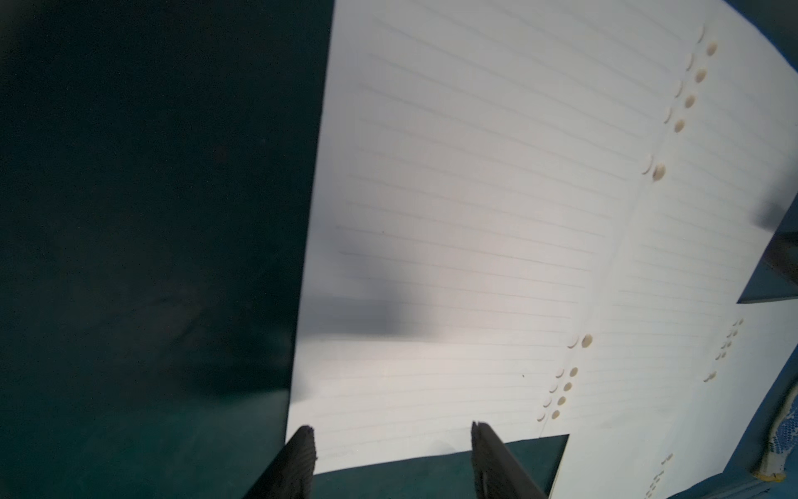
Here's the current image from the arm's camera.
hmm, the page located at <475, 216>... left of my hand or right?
right

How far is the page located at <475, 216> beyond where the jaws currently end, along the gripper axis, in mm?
45 mm

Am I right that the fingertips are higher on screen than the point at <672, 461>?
yes

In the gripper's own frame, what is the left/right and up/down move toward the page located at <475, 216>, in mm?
32 mm right / 53 mm up

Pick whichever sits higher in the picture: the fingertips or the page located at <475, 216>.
the page located at <475, 216>

